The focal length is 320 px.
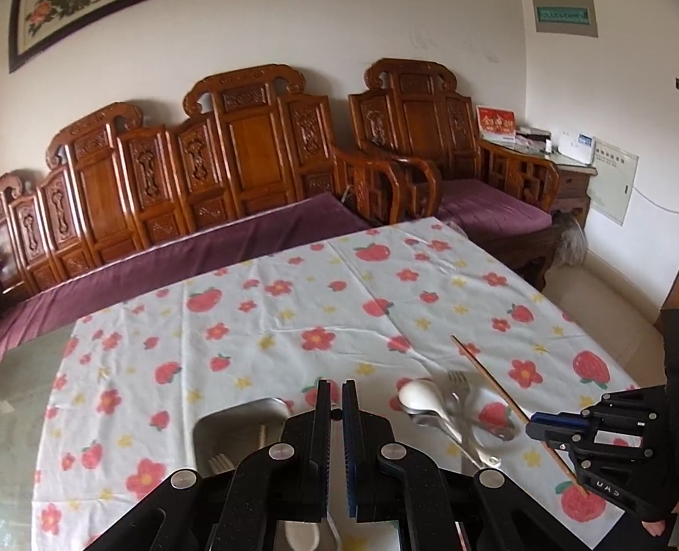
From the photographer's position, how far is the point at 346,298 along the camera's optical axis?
574mm

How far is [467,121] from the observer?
144.3 centimetres

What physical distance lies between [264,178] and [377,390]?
109.2 centimetres

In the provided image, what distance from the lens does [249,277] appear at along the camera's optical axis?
2.176 feet

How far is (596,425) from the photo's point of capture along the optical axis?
15.8 centimetres

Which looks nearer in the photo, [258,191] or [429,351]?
[429,351]

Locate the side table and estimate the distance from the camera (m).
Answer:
(573,168), 1.212 m

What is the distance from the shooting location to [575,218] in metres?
1.410

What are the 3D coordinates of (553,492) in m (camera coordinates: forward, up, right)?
(0.238, -0.246, 0.258)

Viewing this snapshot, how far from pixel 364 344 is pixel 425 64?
147.6 cm

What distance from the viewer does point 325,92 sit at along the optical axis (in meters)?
1.253

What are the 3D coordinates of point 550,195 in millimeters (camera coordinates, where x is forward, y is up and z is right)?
(1135, 381, 925)

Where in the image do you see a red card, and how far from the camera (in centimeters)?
(495, 123), 147.9 centimeters

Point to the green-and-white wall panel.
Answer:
[565,14]

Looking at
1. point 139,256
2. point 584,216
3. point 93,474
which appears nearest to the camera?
point 93,474

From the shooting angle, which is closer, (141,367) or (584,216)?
(141,367)

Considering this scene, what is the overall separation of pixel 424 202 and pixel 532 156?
694 mm

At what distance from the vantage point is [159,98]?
102.0 centimetres

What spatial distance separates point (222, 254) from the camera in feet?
3.286

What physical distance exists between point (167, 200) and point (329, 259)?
87.5 cm
